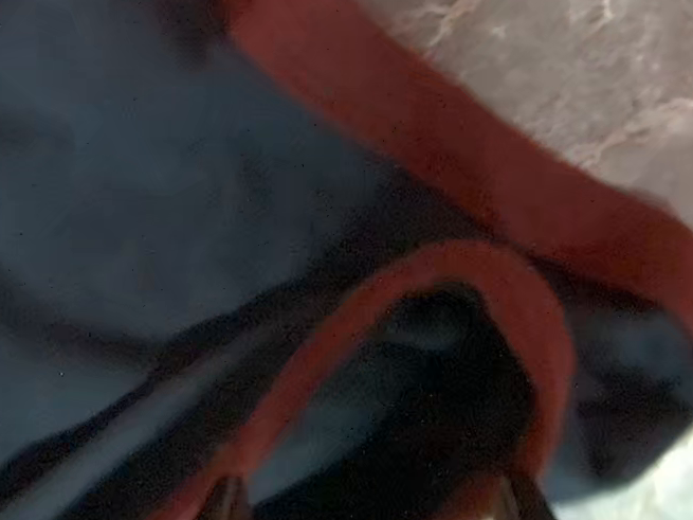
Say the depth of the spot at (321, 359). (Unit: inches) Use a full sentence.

The spot at (321, 359) is at a depth of 5.5 inches.

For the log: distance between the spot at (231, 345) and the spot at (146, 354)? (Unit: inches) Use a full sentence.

The spot at (146, 354) lies at a distance from the spot at (231, 345) of about 0.7 inches.

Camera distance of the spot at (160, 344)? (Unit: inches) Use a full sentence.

The camera's distance to the spot at (160, 344) comes out to 5.7 inches.

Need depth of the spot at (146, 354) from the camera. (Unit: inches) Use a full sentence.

The spot at (146, 354) sits 5.7 inches from the camera.

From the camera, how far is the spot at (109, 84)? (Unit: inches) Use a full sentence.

The z-distance from the camera to the spot at (109, 84) is 5.1 inches.

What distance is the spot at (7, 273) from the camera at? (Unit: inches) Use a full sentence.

Looking through the camera, the spot at (7, 273) is about 5.6 inches away.

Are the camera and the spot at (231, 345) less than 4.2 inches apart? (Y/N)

N.

